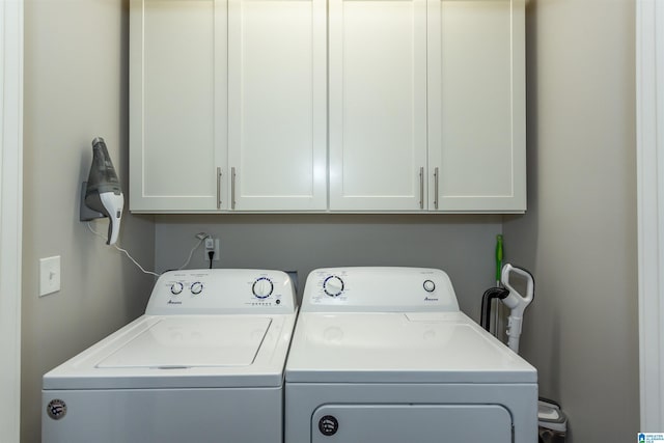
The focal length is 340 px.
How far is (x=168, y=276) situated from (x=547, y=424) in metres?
1.65

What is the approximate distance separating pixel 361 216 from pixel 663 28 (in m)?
1.30

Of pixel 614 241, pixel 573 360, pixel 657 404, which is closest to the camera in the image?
pixel 657 404

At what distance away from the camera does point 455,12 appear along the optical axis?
1.48m

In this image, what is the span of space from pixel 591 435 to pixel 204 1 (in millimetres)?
2245

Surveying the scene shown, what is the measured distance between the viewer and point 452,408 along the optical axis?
0.89 meters

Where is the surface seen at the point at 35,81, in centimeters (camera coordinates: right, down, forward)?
(-89, -42, 102)

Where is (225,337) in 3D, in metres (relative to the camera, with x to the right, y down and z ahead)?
(-0.36, 0.40, 1.15)

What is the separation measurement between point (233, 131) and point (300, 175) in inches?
13.6

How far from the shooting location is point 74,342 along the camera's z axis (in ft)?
3.89

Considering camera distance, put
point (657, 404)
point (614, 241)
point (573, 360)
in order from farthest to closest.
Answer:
point (573, 360) > point (614, 241) > point (657, 404)

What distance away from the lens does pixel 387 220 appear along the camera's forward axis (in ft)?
6.11

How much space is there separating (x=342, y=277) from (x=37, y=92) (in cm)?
124

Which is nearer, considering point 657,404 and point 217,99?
point 657,404

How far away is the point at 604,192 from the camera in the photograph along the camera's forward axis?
3.71 ft

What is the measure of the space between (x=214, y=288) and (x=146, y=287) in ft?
1.92

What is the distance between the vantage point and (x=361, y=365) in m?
0.93

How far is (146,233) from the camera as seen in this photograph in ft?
5.73

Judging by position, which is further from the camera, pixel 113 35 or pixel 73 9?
pixel 113 35

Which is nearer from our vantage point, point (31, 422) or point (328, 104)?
point (31, 422)

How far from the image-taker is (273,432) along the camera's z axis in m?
0.86

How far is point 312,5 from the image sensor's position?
1467mm

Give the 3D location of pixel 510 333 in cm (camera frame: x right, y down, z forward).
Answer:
(76, 47, 143)
